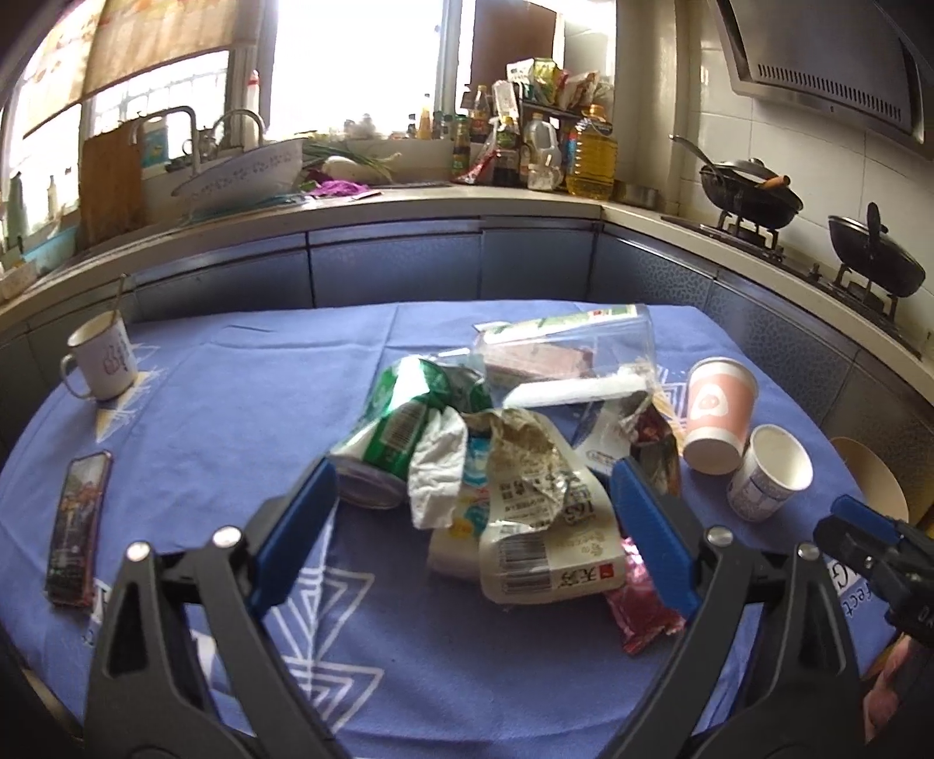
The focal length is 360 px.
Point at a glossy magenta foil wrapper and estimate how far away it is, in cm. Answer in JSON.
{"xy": [639, 608], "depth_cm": 15.1}
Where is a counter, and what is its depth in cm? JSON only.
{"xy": [399, 201], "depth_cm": 65.2}
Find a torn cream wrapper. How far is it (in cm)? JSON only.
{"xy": [542, 525], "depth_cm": 17.4}
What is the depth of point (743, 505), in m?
0.210
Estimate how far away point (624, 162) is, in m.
1.132
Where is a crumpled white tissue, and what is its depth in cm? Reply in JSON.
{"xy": [438, 467], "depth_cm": 18.3}
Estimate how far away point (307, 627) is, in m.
0.152
